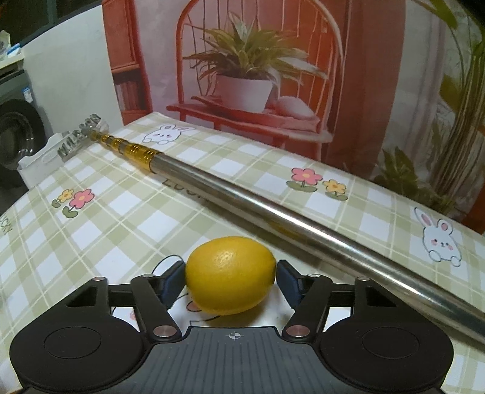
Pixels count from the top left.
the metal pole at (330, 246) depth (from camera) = 170 mm
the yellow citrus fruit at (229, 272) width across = 54 mm
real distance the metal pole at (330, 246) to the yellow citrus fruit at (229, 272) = 94 mm
